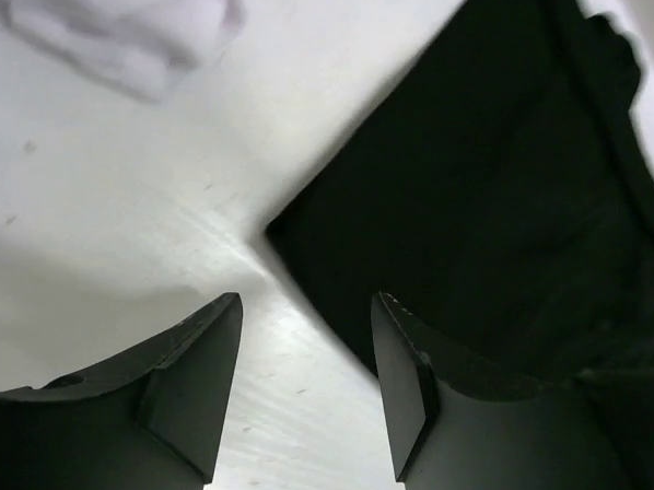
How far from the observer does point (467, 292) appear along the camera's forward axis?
0.798 feet

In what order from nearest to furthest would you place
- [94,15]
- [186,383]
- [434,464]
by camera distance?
1. [434,464]
2. [186,383]
3. [94,15]

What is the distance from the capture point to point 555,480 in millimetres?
42

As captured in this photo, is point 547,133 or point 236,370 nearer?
point 236,370

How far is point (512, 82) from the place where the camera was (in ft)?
0.855

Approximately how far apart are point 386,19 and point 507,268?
0.517ft

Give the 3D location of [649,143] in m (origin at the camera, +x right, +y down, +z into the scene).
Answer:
(0.275, -0.086, 0.369)

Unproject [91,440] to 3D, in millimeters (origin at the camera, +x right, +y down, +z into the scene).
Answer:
(-31, 26, 55)

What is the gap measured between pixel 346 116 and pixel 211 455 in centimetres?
15.0

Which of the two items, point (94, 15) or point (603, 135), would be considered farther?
point (603, 135)

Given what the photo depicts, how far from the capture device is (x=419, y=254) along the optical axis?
0.223 m

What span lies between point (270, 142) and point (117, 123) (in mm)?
58

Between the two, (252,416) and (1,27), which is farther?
(252,416)

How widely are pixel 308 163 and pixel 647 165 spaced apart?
316 millimetres

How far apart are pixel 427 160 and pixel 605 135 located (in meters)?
0.184

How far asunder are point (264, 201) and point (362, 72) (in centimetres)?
8.1

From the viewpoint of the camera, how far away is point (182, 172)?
0.159 meters

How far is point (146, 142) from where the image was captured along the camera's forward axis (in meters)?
0.152

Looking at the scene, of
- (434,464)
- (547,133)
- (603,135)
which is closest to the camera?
(434,464)

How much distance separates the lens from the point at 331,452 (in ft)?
0.650

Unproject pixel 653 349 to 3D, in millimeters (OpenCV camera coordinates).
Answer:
(278, 89, 364)

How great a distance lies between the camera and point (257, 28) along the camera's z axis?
17.3 centimetres

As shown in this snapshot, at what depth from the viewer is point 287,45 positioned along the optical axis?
0.181m
